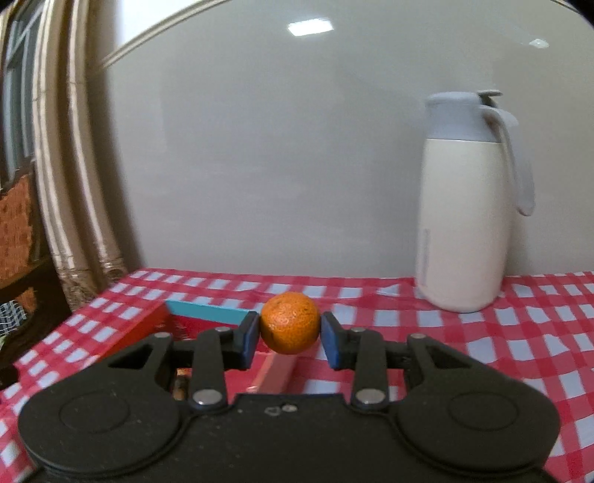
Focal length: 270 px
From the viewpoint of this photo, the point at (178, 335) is 32.0 cm away.
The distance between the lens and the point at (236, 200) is 50.2 cm.
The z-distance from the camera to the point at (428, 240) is 31.2 cm.
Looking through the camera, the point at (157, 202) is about 56.2 cm away.
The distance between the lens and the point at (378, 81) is 35.2 cm.
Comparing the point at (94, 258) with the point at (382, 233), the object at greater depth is the point at (94, 258).
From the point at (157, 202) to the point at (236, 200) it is 20.6 cm.
